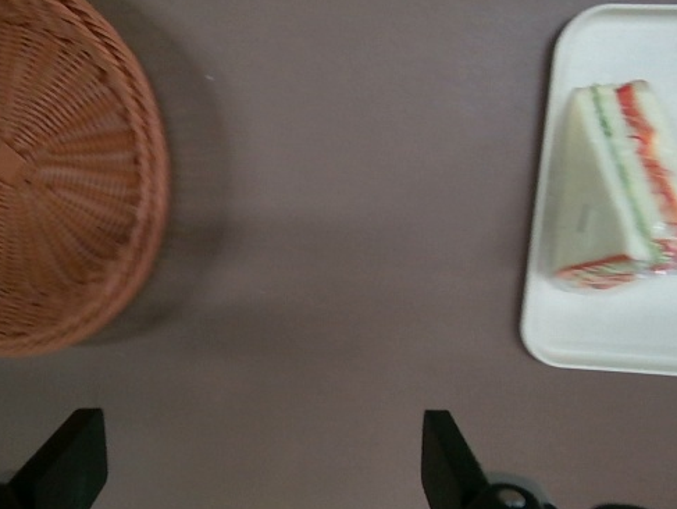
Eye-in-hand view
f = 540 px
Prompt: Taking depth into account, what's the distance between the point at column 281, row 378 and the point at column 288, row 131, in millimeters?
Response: 207 mm

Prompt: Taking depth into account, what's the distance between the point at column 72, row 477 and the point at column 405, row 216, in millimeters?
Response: 331 mm

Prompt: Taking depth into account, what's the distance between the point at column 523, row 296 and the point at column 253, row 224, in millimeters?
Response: 221 mm

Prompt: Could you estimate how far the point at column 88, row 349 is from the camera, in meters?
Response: 0.465 m

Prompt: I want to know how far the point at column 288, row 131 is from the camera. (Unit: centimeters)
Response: 41.4 cm

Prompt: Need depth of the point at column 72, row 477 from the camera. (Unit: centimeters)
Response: 12.4 cm

